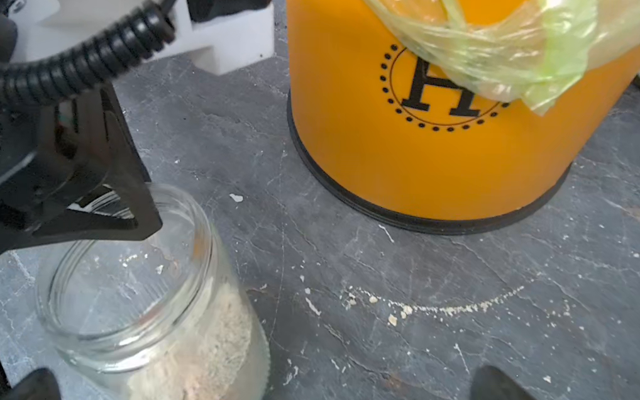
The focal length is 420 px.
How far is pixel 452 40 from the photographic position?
0.17m

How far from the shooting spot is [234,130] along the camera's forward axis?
36.4 centimetres

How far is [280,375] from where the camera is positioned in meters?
0.27

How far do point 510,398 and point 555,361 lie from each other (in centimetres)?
22.1

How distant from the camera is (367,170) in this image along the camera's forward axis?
0.29 metres

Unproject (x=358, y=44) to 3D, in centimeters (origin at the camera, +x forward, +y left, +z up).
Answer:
(21.5, -1.9, 7.6)

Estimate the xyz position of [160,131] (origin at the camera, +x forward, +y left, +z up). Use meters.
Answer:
(0.362, 0.146, 0.059)

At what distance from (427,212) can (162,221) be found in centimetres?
18.5

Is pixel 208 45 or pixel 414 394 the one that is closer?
pixel 208 45

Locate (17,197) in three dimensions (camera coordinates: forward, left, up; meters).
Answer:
(0.107, 0.084, 0.000)

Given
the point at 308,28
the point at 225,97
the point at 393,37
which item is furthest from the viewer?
the point at 225,97

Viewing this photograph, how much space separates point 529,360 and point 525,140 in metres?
0.12

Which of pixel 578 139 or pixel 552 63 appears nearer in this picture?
pixel 552 63

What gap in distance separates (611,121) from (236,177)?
1.012ft

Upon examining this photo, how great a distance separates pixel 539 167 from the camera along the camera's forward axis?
274mm

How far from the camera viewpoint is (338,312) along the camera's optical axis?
0.959ft

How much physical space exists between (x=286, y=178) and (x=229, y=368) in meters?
0.16

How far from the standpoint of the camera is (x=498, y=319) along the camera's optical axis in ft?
0.96

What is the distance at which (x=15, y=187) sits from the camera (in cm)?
10.5

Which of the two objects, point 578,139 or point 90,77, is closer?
point 90,77

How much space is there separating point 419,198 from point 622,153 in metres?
0.18

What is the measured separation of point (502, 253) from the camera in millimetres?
315

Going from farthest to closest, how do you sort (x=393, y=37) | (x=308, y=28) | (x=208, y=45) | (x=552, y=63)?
(x=308, y=28) > (x=393, y=37) > (x=552, y=63) > (x=208, y=45)
